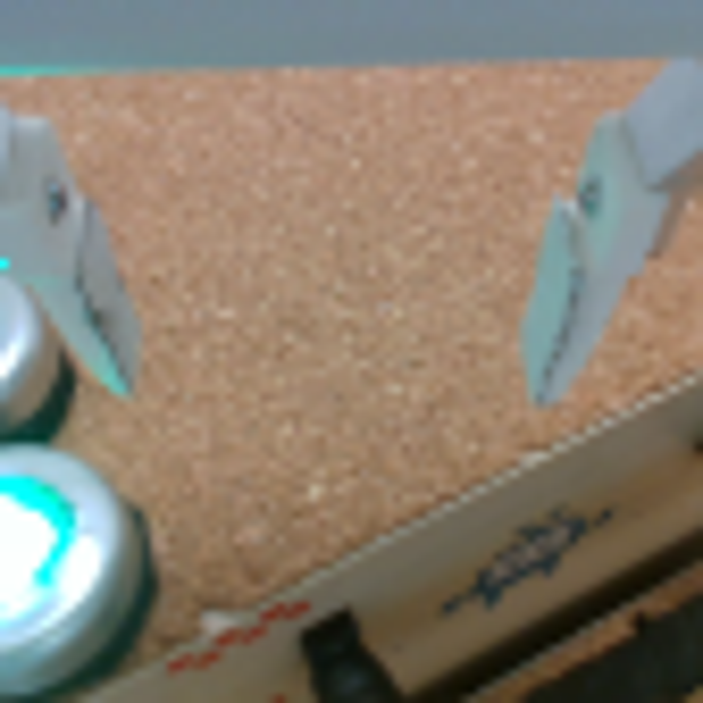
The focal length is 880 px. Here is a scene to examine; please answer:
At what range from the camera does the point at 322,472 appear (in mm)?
294

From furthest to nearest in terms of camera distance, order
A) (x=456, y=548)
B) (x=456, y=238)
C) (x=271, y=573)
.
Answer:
(x=456, y=238) → (x=456, y=548) → (x=271, y=573)

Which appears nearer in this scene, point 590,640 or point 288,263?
point 288,263

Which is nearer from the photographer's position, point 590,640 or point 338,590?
point 338,590

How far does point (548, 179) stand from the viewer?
14.49 inches

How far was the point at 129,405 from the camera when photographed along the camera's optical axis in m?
0.311

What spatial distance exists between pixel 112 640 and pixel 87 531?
3.3 centimetres

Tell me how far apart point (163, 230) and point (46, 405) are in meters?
0.097

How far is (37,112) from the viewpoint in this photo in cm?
40.3

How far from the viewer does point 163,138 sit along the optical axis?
0.391 m

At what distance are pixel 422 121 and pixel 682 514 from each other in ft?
0.764

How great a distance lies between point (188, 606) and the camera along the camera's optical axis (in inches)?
10.58

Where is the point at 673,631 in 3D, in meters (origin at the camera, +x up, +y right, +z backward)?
(-0.102, 0.114, -0.324)

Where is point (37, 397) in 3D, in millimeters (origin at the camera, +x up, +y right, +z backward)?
(-15, -105, -288)

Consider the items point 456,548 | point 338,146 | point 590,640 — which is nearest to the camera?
point 456,548

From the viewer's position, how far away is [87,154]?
1.267 ft

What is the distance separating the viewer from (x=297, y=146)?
0.385m

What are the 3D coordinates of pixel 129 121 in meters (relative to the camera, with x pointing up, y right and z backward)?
(0.104, -0.103, -0.398)

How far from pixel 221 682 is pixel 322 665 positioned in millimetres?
37

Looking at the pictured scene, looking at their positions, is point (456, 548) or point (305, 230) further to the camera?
point (305, 230)

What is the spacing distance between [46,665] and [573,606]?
0.326 meters

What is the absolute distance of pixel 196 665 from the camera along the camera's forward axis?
280 millimetres

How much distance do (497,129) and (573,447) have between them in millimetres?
155
